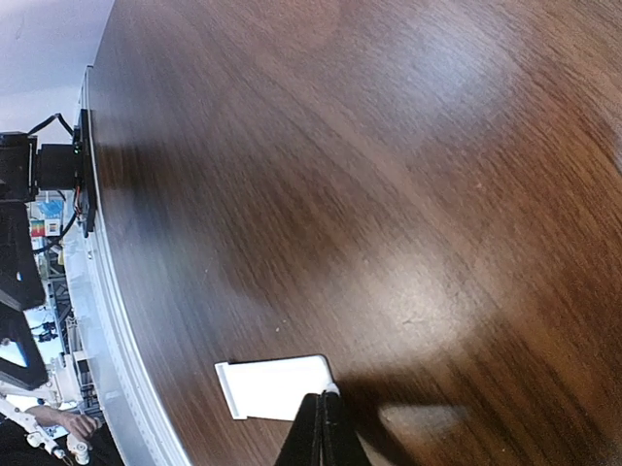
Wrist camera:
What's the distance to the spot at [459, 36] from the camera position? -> Roughly 62 millimeters.
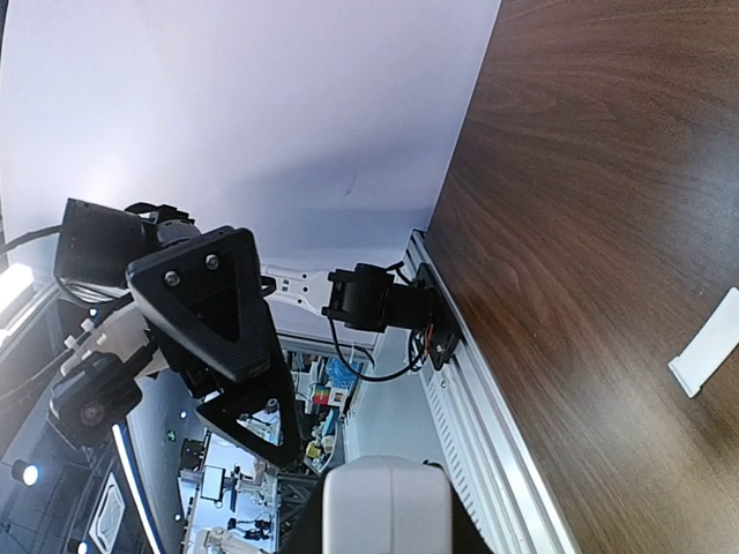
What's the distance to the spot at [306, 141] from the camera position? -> Roughly 634 millimeters.
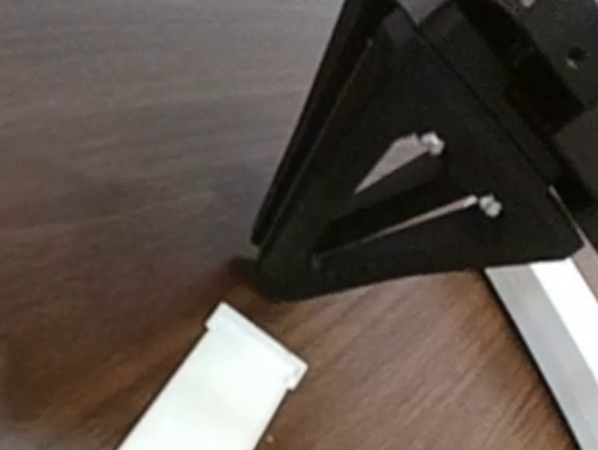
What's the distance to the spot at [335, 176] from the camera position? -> Roughly 151 millimeters.
